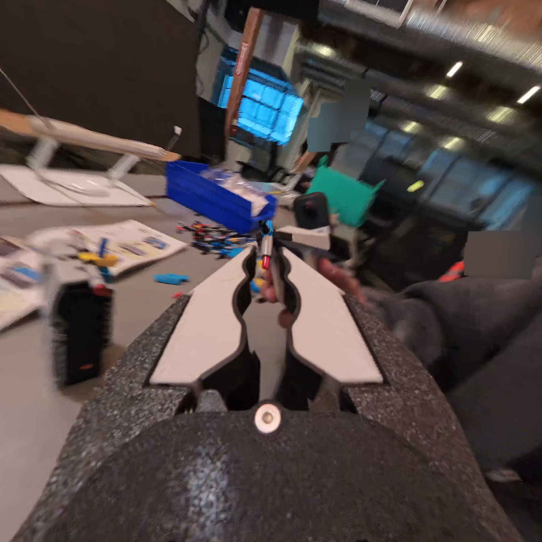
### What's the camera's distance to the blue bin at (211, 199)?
That's 62.1 cm.

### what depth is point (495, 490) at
About 16.3 cm.

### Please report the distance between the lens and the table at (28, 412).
Depth: 17.4 cm.

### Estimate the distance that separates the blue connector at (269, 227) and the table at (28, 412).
Looks like 23.1 cm.

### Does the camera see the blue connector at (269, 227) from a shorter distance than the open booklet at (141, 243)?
yes

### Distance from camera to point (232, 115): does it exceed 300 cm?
yes

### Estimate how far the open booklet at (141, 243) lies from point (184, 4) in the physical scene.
Looks like 542.4 cm.

